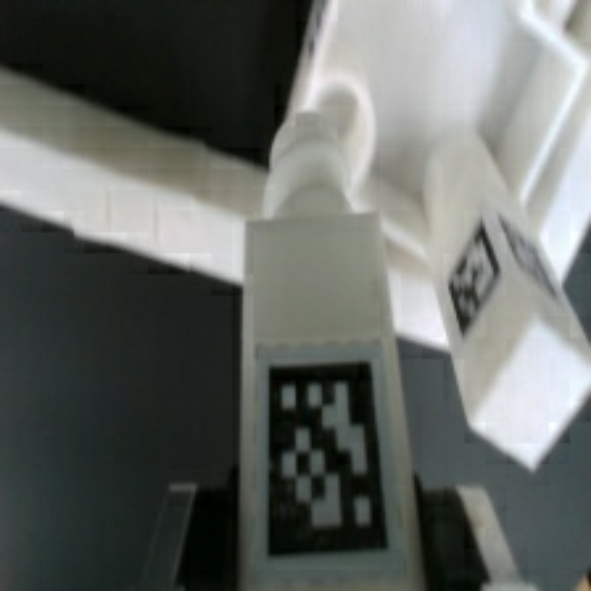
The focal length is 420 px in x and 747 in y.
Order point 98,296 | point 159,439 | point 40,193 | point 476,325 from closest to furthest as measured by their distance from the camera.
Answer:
point 476,325
point 40,193
point 98,296
point 159,439

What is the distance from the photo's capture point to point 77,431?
276 millimetres

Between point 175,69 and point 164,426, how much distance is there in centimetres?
13.9

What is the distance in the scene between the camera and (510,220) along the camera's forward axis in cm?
17.0

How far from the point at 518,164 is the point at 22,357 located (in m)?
0.281

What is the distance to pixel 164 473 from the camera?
11.51 inches

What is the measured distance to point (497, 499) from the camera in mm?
307

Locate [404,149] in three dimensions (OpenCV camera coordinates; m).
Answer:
(0.053, -0.040, 0.209)

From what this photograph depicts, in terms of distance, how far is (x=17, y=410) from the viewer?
268mm

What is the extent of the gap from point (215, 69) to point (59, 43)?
70mm

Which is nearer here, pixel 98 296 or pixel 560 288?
pixel 560 288

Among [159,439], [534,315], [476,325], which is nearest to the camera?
[534,315]

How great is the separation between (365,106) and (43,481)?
26.6 centimetres

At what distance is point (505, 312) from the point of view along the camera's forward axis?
0.481 feet

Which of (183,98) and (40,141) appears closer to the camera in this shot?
(40,141)

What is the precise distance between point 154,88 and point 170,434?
13.6 centimetres

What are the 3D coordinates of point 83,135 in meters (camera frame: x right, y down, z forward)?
(-0.096, -0.039, 0.186)

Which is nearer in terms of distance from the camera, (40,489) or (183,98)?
(183,98)

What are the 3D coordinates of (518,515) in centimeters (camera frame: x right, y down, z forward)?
(16.4, 9.5, 31.3)

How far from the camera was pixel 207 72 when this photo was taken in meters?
0.195

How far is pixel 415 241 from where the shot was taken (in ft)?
0.654

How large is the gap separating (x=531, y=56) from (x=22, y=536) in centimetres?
37.7

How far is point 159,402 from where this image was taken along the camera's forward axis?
268mm
